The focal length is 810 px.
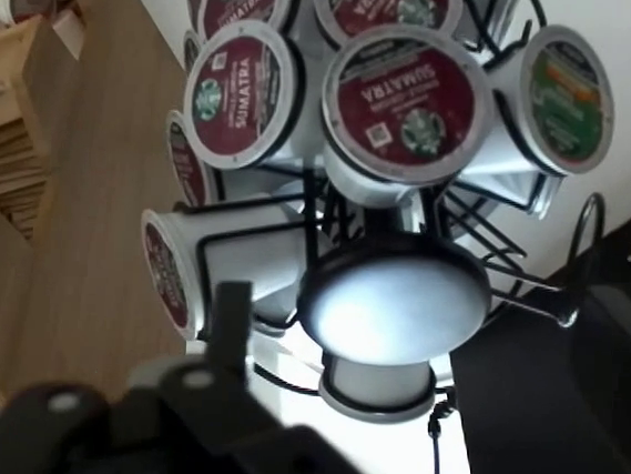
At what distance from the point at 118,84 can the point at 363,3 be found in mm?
256

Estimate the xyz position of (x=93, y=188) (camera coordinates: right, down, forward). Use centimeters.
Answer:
(-11.7, -2.6, 42.0)

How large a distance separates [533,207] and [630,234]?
1.500 ft

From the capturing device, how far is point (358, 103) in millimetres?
237

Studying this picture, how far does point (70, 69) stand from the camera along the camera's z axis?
43.5 centimetres

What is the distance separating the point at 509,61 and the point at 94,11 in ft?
1.017

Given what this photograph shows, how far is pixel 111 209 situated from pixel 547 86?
247mm

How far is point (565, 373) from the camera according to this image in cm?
77.3

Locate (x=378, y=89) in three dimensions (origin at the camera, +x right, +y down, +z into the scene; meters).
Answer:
(0.018, -0.043, 0.239)

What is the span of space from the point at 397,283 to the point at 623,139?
48.3 cm

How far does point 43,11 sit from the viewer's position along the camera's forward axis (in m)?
0.503

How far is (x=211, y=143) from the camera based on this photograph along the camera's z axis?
0.903 feet

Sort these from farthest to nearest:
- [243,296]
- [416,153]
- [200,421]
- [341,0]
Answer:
1. [341,0]
2. [416,153]
3. [243,296]
4. [200,421]

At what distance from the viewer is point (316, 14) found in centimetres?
27.5

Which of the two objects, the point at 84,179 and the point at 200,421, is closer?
the point at 200,421

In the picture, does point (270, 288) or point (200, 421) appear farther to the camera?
point (270, 288)

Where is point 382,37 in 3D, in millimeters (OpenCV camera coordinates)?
(19, -59, 244)

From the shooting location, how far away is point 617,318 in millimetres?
151

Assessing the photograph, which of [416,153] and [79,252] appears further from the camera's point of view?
[79,252]

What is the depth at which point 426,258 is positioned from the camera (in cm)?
26.3

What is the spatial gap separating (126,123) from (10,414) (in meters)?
0.394

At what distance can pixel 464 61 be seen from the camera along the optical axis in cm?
24.5

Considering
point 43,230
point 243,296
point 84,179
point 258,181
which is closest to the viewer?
point 243,296
